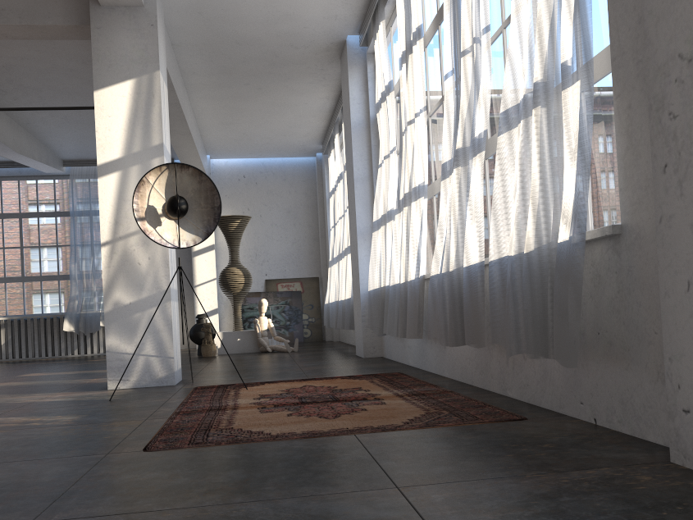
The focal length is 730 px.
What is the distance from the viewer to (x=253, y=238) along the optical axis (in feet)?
51.5

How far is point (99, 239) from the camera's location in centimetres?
1519

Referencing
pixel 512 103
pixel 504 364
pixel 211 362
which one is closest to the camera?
pixel 512 103

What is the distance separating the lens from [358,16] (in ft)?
28.0

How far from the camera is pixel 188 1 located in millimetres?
7944

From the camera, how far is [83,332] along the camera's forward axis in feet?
46.9

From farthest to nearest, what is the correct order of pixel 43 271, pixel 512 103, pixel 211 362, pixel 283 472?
pixel 43 271, pixel 211 362, pixel 512 103, pixel 283 472

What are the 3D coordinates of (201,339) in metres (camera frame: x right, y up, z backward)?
(-2.42, -1.34, -12.20)

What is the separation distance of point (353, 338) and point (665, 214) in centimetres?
1033

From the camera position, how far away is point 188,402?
508 cm

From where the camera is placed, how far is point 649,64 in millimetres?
2457

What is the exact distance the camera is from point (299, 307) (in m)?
15.5

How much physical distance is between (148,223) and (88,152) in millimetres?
9136

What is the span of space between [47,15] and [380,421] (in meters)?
5.33

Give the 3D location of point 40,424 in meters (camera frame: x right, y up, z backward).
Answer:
(-1.83, -0.99, -4.40)

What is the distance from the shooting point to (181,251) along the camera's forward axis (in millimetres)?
15491

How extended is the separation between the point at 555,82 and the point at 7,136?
10552 mm

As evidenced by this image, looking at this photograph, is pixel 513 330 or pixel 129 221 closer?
pixel 513 330

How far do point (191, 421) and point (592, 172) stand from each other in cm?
253

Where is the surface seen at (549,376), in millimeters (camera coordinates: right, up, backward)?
(1057, -607, -3709)

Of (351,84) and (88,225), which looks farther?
(88,225)

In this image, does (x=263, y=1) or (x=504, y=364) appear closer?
(x=504, y=364)

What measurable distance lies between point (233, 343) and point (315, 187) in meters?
5.02
